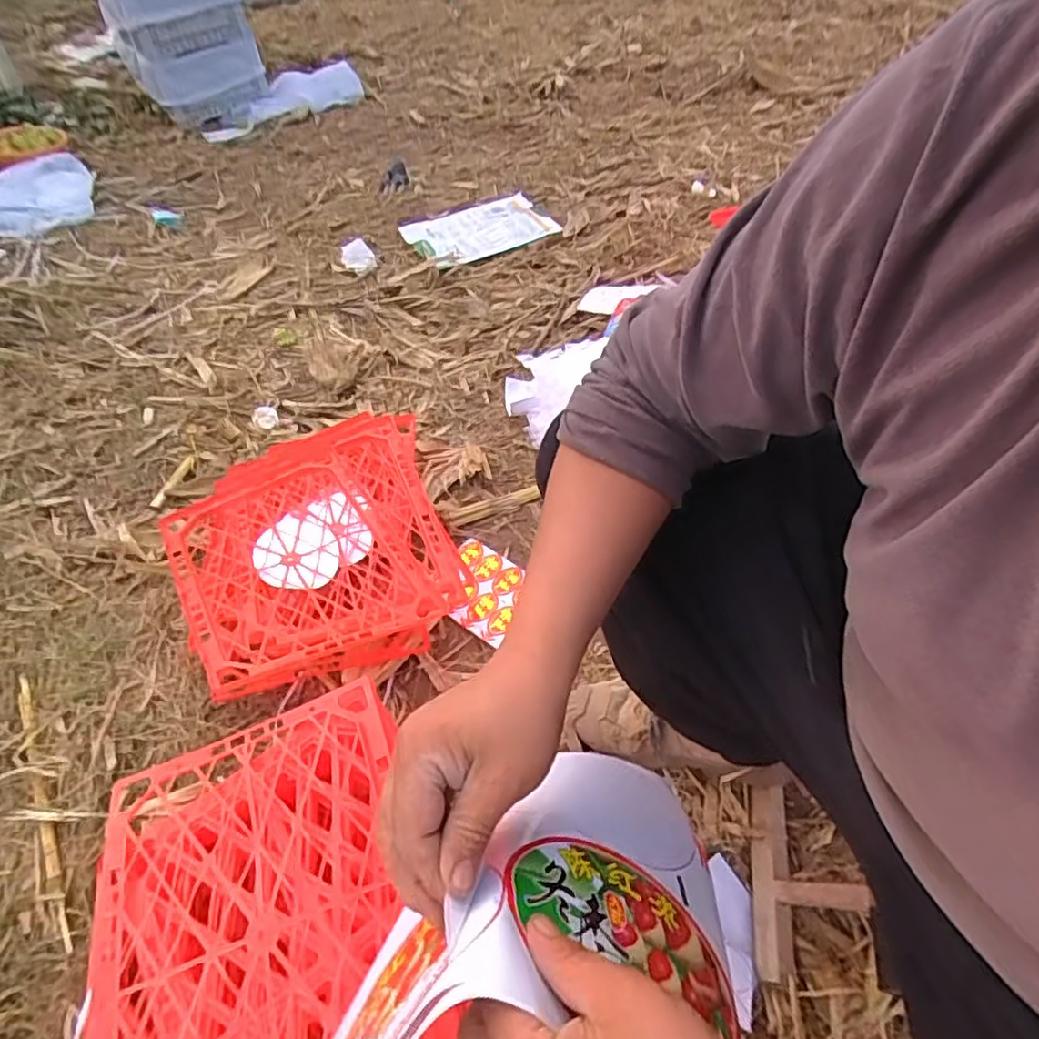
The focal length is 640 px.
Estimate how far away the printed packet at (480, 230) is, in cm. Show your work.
Edge pixels: (417, 253), (548, 216)
Real size ≈ 36.9 cm
Size in the image = √((548 − 417)² + (253 − 216)²) = 136 px
Depth = focal length × real size / size in the image = 640 × 36.9 / 136 = 173.6 cm
